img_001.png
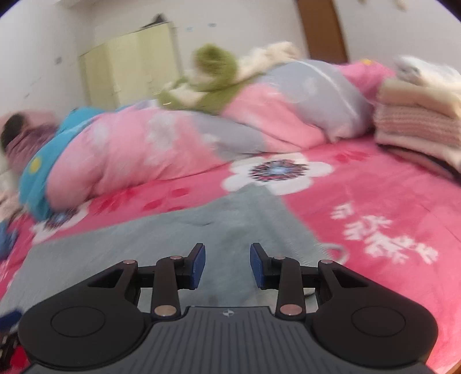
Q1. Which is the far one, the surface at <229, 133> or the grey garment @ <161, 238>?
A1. surface at <229, 133>

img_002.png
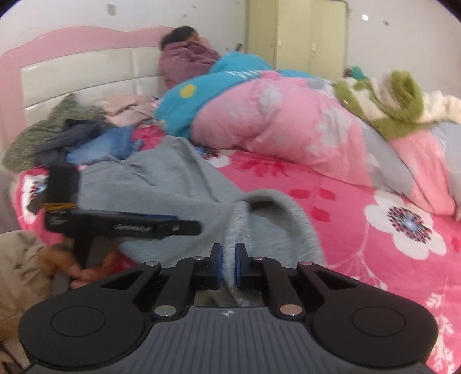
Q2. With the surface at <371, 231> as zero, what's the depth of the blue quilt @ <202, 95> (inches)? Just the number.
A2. 10.4

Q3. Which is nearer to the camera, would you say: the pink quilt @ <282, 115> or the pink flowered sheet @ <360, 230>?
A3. pink flowered sheet

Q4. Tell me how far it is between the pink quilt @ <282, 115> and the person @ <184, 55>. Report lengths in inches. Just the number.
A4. 31.5

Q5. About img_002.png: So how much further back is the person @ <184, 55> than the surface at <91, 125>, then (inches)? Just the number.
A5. 14.5

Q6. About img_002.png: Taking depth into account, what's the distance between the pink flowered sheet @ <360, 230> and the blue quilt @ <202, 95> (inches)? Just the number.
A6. 22.7

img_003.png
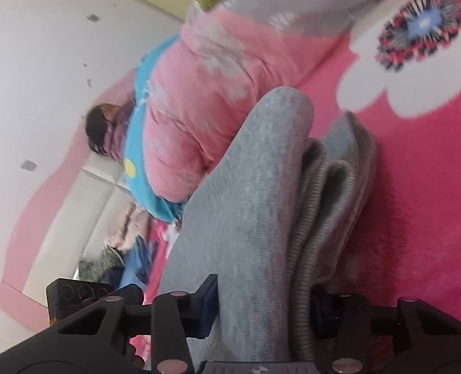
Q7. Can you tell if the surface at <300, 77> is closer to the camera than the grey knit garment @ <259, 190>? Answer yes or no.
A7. no

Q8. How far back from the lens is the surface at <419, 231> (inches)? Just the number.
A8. 5.3

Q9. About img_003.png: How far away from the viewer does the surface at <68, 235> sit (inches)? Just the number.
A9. 46.4

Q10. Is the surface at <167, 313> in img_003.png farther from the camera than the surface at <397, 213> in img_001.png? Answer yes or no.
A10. no

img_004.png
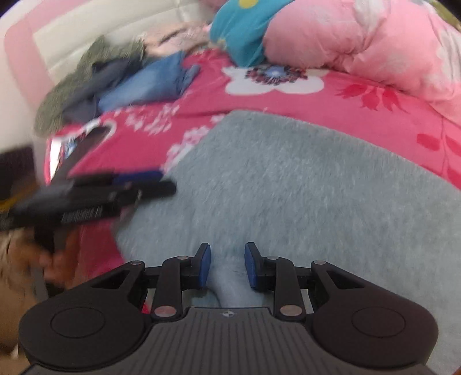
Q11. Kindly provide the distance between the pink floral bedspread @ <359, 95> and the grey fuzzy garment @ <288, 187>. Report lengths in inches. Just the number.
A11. 11.2

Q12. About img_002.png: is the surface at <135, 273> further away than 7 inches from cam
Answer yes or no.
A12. no

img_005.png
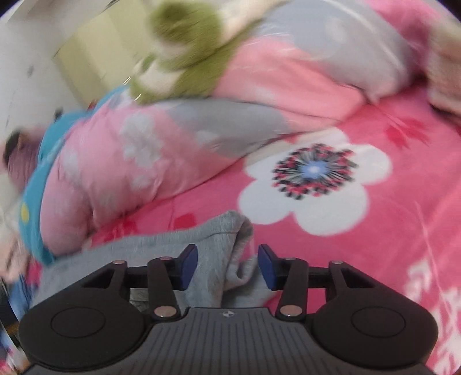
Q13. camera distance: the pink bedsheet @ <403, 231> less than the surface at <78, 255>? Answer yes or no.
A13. yes

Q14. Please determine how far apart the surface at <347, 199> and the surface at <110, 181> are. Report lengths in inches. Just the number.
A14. 15.7

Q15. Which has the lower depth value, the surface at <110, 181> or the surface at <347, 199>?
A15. surface at <347, 199>

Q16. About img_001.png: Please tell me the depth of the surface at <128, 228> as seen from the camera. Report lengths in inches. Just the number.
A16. 11.5

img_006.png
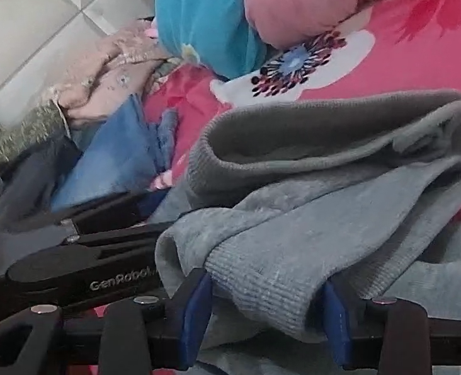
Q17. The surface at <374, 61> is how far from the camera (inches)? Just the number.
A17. 17.6

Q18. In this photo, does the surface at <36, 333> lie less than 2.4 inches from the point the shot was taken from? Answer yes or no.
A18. no

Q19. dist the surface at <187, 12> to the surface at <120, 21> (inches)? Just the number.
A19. 23.1

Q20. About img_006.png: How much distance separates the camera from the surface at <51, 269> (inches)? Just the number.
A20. 7.8

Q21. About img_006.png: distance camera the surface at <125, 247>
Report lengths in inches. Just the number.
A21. 8.2

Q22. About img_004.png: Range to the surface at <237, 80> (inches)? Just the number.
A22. 16.0

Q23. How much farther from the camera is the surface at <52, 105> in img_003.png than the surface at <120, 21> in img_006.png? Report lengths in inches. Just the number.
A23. 10.8

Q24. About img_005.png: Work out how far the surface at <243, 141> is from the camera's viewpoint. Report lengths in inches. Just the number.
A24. 14.3

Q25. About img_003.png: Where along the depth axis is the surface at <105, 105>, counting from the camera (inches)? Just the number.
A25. 50.6

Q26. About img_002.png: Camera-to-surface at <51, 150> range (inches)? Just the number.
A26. 20.2

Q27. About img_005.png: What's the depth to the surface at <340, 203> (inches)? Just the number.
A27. 9.4

